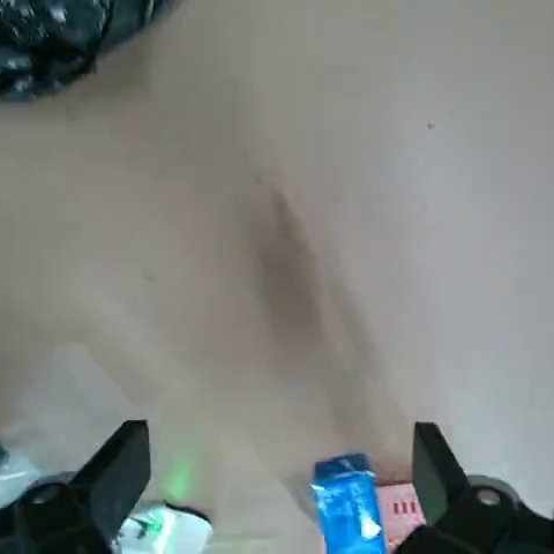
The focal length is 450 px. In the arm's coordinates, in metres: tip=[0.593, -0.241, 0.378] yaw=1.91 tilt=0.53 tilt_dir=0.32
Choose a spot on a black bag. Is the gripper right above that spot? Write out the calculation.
Black bag: at (7, 49)
Going straight down, the gripper lands at: (307, 106)
Gap right in the picture ≈ -0.269 m
Gap up in the picture ≈ 0.063 m
Picture right, in the arm's axes = (cos(yaw), sin(yaw)) = (cos(1.91), sin(1.91)) = (-0.333, 0.943)
Picture up, in the arm's axes = (-sin(yaw), cos(yaw)) = (-0.943, -0.333)
Move = gap right × picture right + gap up × picture up = -0.269 × (-0.333, 0.943) + 0.063 × (-0.943, -0.333) = (0.030, -0.275) m
Goal = tip + move = (0.593, -0.241) + (0.030, -0.275) = (0.623, -0.516) m
Length of the move = √(0.030² + (-0.275)²) = 0.277 m
Lined up (within 0.02 m)? 0.277 ≥ 0.02, so no
